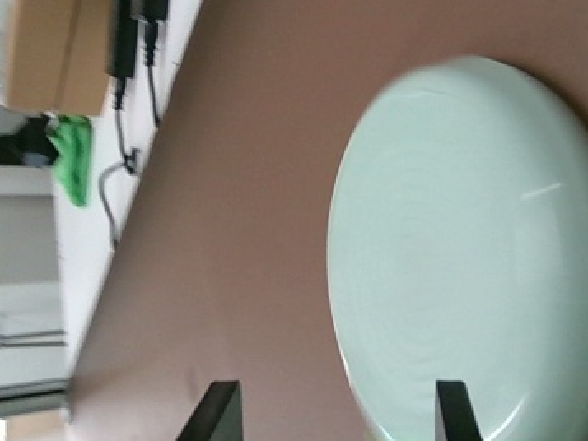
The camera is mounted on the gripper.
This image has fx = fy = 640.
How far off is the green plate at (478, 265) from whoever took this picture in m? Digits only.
0.232
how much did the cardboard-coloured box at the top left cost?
can't tell from the photo
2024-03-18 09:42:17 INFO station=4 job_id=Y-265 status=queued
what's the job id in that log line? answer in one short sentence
the job id is Y-265.
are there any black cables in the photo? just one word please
yes
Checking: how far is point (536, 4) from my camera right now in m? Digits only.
0.233
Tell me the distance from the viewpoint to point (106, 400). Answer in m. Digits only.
0.927
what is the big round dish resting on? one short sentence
the dish is resting on a brown surface.
